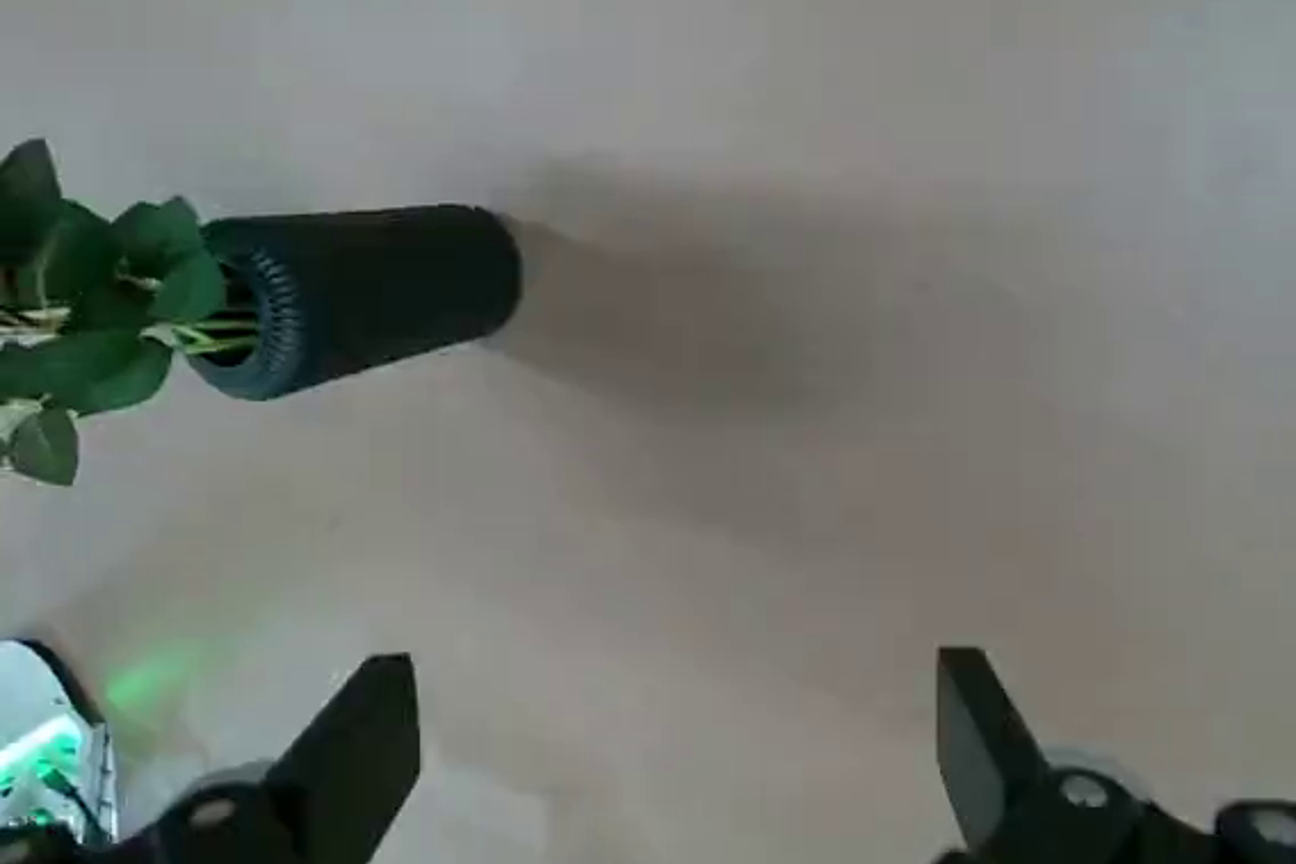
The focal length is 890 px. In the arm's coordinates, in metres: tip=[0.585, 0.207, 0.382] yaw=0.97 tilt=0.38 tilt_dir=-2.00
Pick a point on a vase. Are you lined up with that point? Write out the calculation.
Vase: pixel (368, 299)
Going straight down, the gripper lands at: (963, 330)
Offset right in the image ≈ -0.283 m
Offset up in the image ≈ 0.026 m
Image right, in the arm's axes = (cos(yaw), sin(yaw)) = (cos(0.97), sin(0.97)) = (0.565, 0.825)
Image up, in the arm's axes = (-sin(yaw), cos(yaw)) = (-0.825, 0.565)
Move = offset right × image right + offset up × image up = -0.283 × (0.565, 0.825) + 0.026 × (-0.825, 0.565) = (-0.181, -0.219) m
Goal = tip + move = (0.585, 0.207) + (-0.181, -0.219) = (0.404, -0.012) m
Length of the move = √((-0.181)² + (-0.219)²) = 0.284 m
Lined up (within 0.02 m)? 0.284 ≥ 0.02, so no
